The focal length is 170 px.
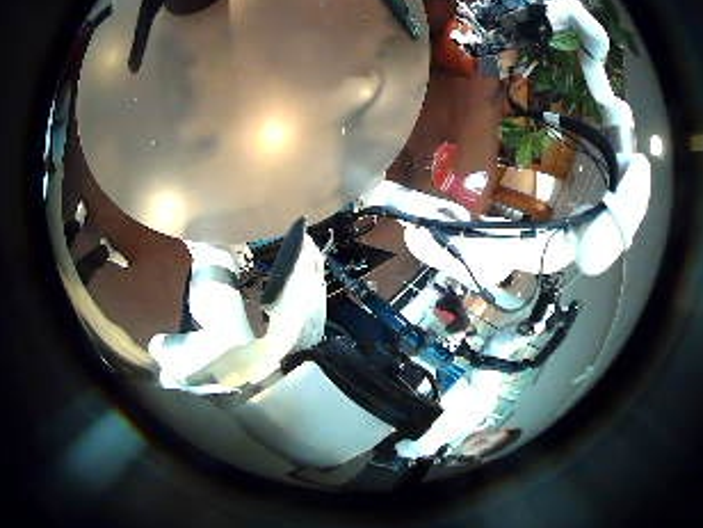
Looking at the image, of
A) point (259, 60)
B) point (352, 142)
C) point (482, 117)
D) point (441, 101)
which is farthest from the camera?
point (482, 117)

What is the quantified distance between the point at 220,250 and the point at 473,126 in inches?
140.77

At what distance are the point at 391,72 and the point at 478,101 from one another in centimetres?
328.5

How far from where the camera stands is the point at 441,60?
26.34 inches

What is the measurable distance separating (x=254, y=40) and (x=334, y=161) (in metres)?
0.273

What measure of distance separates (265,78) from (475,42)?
352mm

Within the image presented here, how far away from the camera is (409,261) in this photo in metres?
2.987

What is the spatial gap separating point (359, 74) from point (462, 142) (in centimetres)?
280.7

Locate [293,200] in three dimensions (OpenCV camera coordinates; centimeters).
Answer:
(-11.6, -11.6, 31.6)

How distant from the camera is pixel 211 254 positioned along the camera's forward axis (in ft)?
0.924

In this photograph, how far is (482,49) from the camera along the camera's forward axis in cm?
6.6

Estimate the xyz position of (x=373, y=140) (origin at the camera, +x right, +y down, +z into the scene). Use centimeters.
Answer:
(5.0, -27.1, 31.9)

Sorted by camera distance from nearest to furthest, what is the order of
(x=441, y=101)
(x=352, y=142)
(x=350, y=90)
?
(x=350, y=90) < (x=352, y=142) < (x=441, y=101)

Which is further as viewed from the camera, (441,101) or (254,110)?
(441,101)

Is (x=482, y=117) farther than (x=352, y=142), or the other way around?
(x=482, y=117)

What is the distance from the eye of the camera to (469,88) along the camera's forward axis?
4.113 feet

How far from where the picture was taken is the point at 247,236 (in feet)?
1.038

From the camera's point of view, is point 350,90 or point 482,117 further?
point 482,117

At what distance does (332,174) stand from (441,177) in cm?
136.3

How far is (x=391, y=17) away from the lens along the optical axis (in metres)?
0.096

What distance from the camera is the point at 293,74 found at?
0.488 ft

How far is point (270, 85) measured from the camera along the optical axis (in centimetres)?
14.9

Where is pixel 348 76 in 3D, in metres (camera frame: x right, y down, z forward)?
(-0.011, -0.333, 0.187)
